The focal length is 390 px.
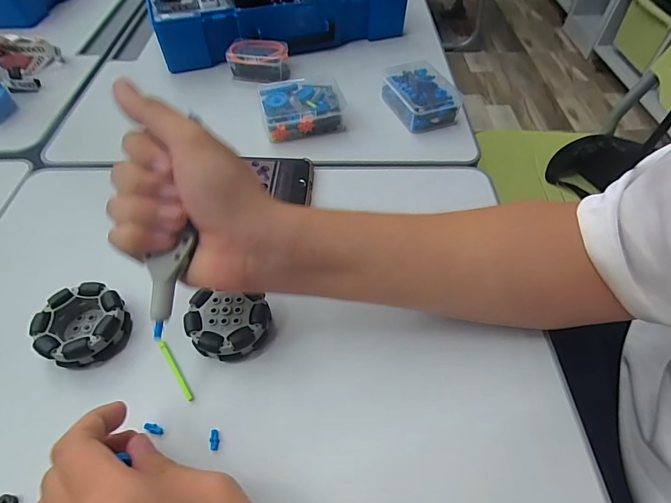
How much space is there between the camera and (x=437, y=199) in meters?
0.449

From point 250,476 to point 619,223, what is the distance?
11.49 inches

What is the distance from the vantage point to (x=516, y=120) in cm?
149.8

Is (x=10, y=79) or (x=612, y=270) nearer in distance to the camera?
(x=612, y=270)

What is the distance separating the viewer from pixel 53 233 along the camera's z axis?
1.607 feet

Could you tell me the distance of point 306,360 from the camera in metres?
0.298

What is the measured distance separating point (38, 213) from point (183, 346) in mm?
312

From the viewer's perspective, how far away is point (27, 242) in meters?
0.485

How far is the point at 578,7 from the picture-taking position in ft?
5.403

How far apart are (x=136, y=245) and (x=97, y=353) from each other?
0.112 metres

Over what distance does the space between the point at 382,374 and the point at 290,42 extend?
1.566ft

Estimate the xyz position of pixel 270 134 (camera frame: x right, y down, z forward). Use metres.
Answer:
(-0.073, -0.131, 0.443)

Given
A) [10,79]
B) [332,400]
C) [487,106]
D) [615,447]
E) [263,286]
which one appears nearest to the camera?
[263,286]

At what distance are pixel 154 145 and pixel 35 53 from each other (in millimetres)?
455

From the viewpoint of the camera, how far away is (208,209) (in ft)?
0.737

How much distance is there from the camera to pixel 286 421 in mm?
274

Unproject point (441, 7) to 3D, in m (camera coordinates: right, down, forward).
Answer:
(0.566, -1.308, 2.118)

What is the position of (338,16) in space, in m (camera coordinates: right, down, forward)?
(0.004, -0.332, 0.557)

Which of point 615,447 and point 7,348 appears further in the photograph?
point 7,348

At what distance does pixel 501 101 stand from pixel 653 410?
139.3cm

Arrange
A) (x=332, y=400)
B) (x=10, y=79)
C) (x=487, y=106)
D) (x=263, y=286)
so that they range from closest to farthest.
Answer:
1. (x=263, y=286)
2. (x=332, y=400)
3. (x=10, y=79)
4. (x=487, y=106)

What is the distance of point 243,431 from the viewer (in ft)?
0.879
